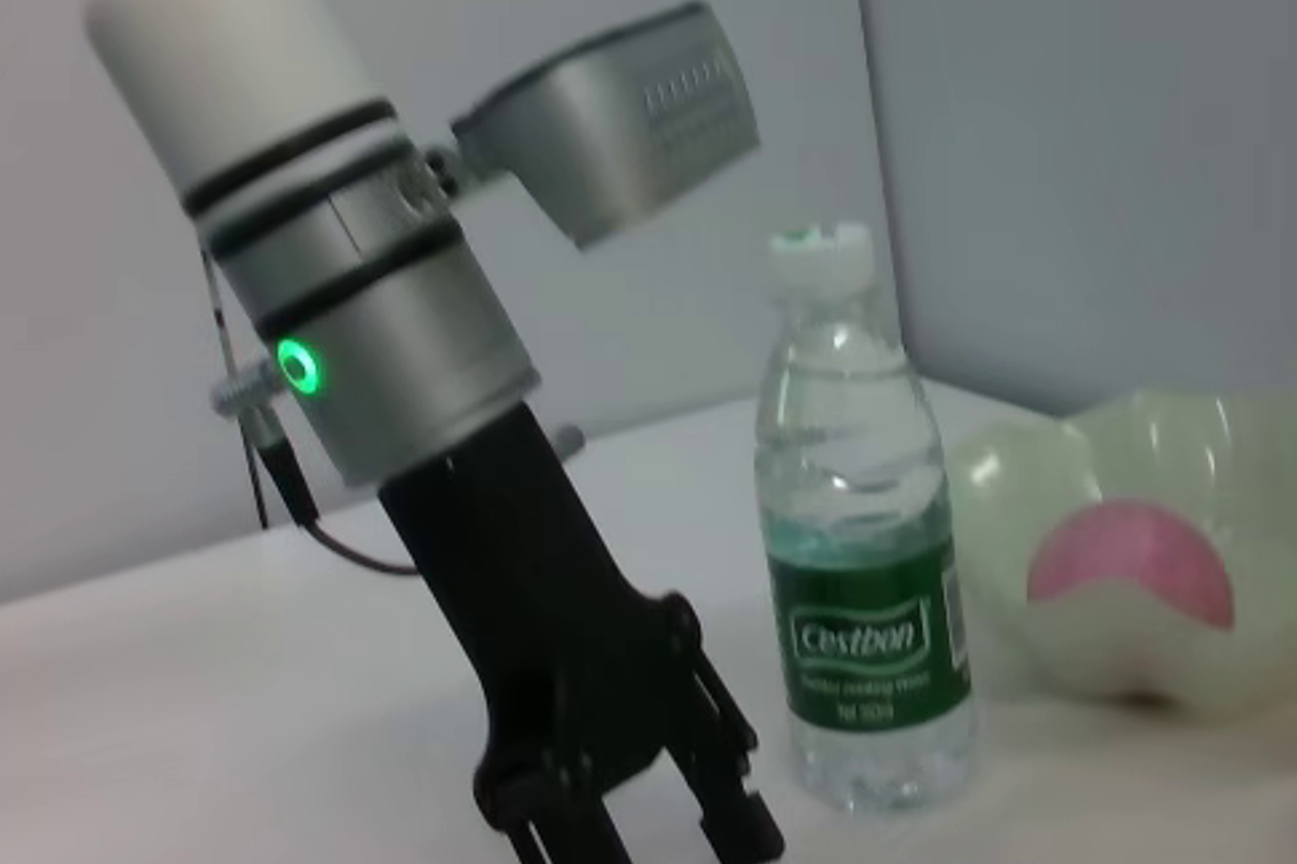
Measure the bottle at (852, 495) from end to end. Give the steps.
True size ≈ 18.2 cm
Opposite edges: (816, 226), (895, 811)
Size in pixels = √((895 - 816)² + (811 - 226)²) = 590 px
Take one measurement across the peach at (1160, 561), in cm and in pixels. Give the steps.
True size ≈ 6.0 cm
Opposite edges: (1043, 543), (1225, 571)
Size in pixels = √((1225 - 1043)² + (571 - 543)²) = 184 px
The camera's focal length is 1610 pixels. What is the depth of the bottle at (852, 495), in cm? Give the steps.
Depth = focal length · true size / size in pixels = 1610 · 18.2 / 590 = 49.7 cm
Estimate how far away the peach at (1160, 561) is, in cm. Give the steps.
Depth = focal length · true size / size in pixels = 1610 · 6.0 / 184 = 52.5 cm
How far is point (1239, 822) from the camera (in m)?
0.473
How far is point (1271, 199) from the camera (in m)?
0.704
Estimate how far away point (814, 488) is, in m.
0.484
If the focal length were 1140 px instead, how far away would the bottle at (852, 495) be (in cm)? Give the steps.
Depth = focal length · true size / size in pixels = 1140 · 18.2 / 590 = 35.2 cm
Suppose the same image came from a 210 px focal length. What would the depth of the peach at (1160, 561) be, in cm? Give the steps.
Depth = focal length · true size / size in pixels = 210 · 6.0 / 184 = 6.8 cm
